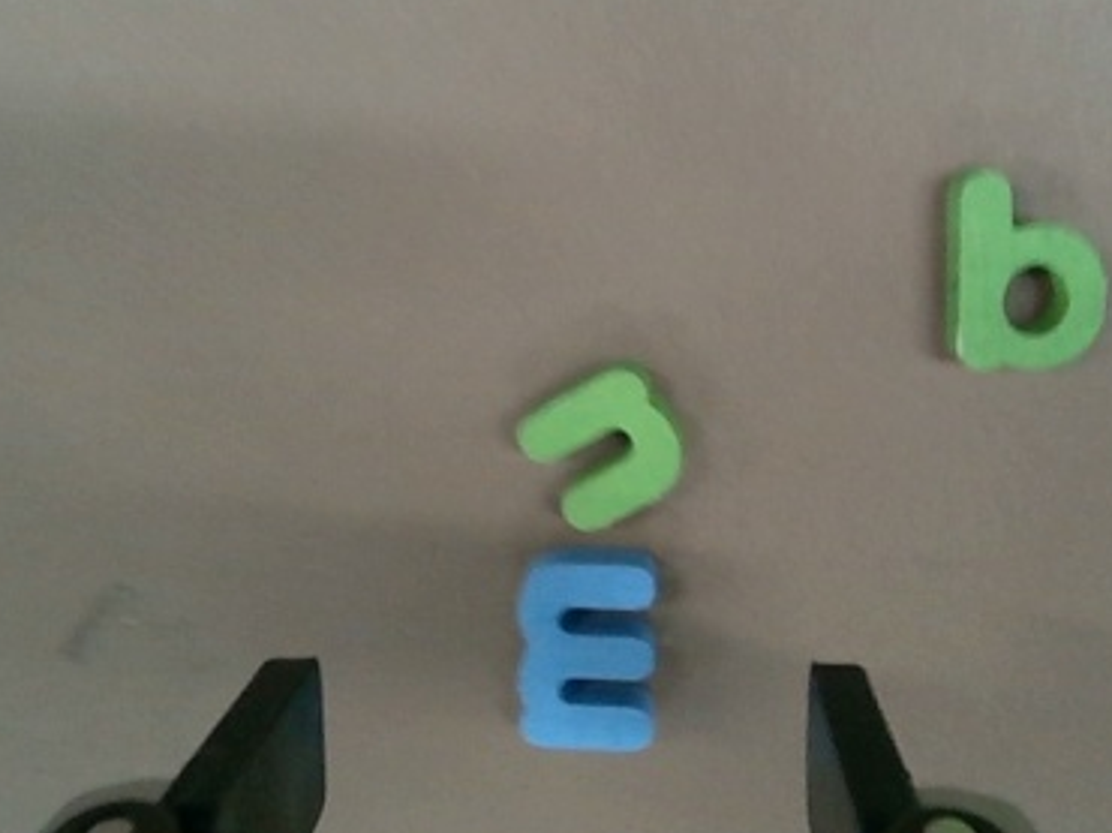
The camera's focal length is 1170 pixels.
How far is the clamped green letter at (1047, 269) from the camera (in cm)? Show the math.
Physical span ≈ 2.5 cm
Opposite edges: (948, 269), (1104, 269)
Span in pixels = 1104 - 948 = 156 px
Depth = focal length × physical span / span in pixels = 1170 × 2.5 / 156 = 18.8 cm
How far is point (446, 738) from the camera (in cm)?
21.6
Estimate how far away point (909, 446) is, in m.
0.20
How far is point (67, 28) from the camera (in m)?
0.19
